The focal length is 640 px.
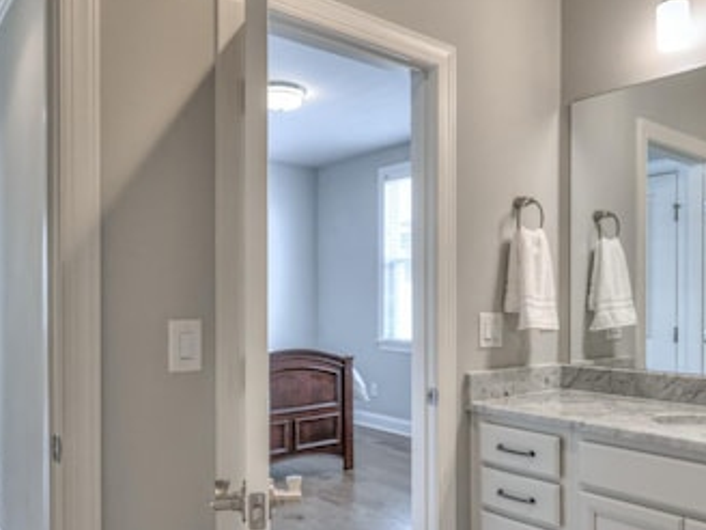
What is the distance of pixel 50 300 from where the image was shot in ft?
4.77

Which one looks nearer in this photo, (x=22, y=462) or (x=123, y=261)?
(x=123, y=261)

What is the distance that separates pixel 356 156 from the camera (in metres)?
6.52

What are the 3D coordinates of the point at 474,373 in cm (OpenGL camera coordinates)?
(44, -39, -226)

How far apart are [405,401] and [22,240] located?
3.90 metres

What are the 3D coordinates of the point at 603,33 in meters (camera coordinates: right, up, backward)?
(0.97, 0.89, -2.51)

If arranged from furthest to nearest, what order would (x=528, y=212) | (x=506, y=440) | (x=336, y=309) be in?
(x=336, y=309), (x=528, y=212), (x=506, y=440)

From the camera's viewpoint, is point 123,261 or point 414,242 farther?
point 414,242

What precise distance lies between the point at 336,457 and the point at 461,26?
3.45m

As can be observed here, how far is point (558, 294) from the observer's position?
8.41ft

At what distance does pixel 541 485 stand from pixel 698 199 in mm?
1158

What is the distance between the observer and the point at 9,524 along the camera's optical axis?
2841 millimetres

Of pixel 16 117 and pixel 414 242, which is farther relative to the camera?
pixel 16 117

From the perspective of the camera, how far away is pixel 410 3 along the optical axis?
2172mm

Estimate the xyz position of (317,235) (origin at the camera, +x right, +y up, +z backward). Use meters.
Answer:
(-0.38, 0.30, -7.06)

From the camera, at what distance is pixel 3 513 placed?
2.96 metres

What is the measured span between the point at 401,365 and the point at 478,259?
366cm

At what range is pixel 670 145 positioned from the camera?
2350 mm

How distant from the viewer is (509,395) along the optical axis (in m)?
2.34

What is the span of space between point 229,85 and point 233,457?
0.98 metres

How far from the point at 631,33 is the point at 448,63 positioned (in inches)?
29.6

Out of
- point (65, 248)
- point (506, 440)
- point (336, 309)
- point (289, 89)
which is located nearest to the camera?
point (65, 248)

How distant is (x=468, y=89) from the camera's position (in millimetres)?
2317
